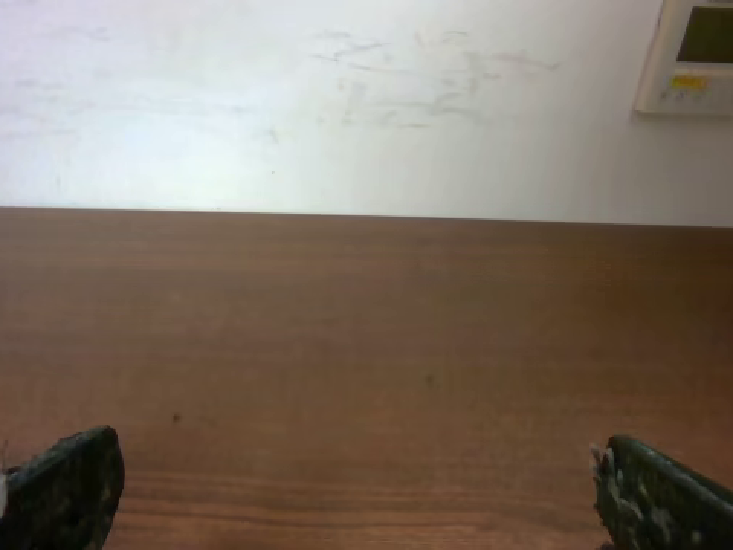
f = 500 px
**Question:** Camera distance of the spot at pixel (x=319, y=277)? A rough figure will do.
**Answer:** 49 cm

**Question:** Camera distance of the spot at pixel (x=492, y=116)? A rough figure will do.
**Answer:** 57 cm

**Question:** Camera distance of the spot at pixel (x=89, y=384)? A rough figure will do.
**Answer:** 35 cm

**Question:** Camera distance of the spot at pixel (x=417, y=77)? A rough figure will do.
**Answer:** 55 cm

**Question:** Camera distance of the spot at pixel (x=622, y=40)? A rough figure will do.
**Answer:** 53 cm

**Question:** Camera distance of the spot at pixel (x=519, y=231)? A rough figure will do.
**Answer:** 60 cm

